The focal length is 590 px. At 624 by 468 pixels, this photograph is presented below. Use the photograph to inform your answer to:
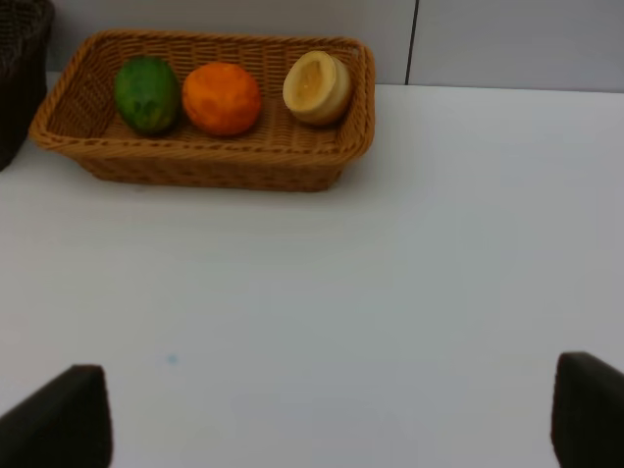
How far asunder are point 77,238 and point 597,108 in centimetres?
54.8

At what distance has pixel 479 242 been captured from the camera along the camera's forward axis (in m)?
0.516

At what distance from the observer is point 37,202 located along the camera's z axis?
0.558 m

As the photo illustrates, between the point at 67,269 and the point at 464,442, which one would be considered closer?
the point at 464,442

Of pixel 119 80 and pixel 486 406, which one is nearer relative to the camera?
pixel 486 406

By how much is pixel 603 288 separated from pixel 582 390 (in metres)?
0.417

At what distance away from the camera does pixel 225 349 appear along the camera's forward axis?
444 millimetres

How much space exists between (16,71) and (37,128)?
0.237ft

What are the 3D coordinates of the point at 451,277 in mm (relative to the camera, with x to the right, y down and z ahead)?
(116, 36, 489)

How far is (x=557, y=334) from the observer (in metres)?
0.450

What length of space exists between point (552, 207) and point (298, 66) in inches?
10.90

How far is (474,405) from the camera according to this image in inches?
16.17

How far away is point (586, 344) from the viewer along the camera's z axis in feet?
1.453

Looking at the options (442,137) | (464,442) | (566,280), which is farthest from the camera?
(442,137)

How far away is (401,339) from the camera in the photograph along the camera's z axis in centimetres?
44.8

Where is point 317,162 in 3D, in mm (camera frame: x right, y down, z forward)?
(5, -60, 494)

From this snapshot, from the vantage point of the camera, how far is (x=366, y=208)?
21.56 inches

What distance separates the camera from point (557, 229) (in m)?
0.525

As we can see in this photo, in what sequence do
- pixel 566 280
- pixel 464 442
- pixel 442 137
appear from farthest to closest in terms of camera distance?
pixel 442 137 > pixel 566 280 > pixel 464 442

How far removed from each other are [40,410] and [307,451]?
0.318m

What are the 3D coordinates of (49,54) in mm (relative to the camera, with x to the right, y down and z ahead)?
(-300, -205, 685)

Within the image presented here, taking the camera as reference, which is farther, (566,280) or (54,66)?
(54,66)

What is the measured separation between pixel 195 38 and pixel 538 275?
41.0cm
